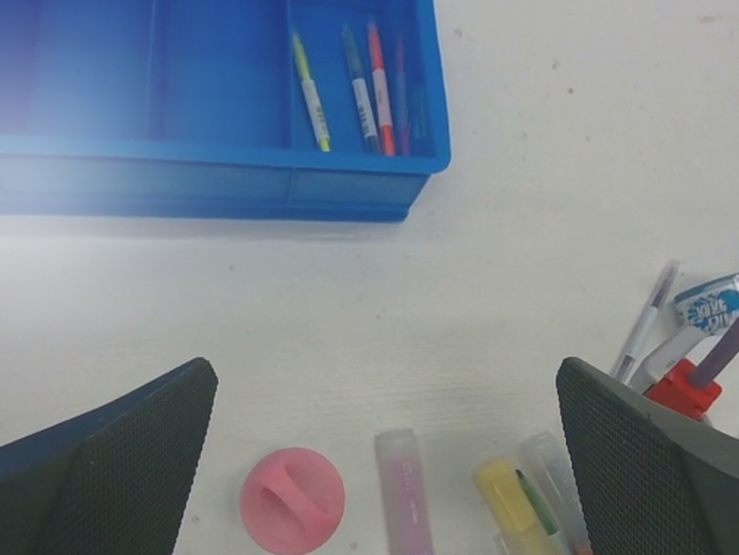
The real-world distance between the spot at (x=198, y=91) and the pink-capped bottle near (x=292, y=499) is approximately 0.303 m.
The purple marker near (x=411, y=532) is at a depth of 0.332 m.
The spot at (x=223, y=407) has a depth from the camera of 0.350 m.
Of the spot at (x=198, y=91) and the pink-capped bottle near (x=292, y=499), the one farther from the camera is the spot at (x=198, y=91).
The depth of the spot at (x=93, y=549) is 0.094 m.
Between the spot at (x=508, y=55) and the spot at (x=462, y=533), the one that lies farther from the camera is the spot at (x=508, y=55).
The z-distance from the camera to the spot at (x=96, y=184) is 0.340 m.
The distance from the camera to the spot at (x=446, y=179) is 0.433 m.
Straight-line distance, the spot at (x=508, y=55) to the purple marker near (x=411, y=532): 0.386 m.
